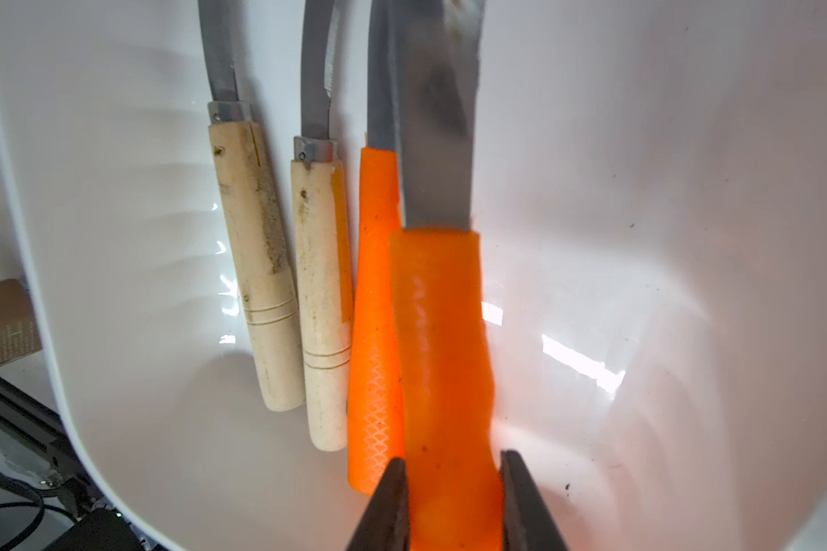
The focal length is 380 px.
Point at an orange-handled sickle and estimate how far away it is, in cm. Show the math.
Position in the image: (456, 493)
Edge pixels: (404, 422), (490, 418)
Size in pixels = sqrt((490 - 404)^2 + (422 - 418)^2) = 86 px
Actual size ≈ 1.8 cm
Distance from the camera = focal length * actual size / size in pixels = 380 * 1.8 / 86 = 8.0 cm
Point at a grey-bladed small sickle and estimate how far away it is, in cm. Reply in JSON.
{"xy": [438, 165], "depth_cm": 6.8}
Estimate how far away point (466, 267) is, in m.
0.073
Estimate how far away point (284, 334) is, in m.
0.181
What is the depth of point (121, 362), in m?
0.177
